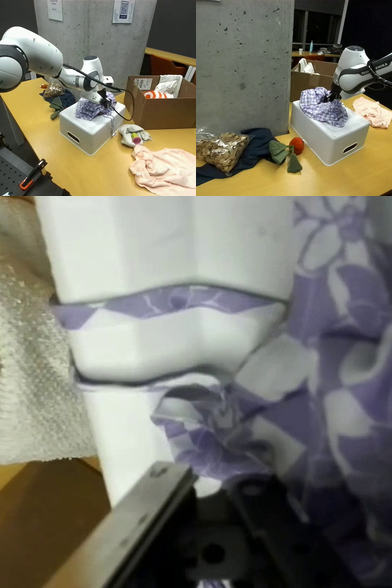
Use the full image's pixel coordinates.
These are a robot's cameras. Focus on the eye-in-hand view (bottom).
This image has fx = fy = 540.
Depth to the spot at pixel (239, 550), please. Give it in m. 0.116
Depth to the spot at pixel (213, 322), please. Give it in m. 0.168
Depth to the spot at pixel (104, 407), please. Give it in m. 0.187
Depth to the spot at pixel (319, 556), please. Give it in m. 0.093
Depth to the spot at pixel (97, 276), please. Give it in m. 0.160
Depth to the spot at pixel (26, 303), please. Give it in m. 0.289
